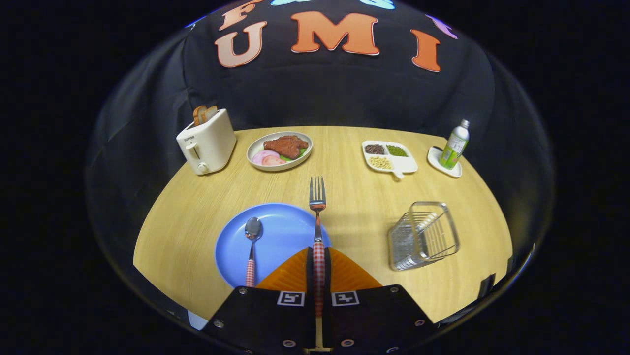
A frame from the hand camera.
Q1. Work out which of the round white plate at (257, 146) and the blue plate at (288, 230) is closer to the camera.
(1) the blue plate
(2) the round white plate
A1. 1

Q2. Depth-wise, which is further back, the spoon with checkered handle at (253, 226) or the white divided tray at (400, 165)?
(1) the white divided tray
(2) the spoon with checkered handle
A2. 1

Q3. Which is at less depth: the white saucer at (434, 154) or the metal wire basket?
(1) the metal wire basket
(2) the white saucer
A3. 1

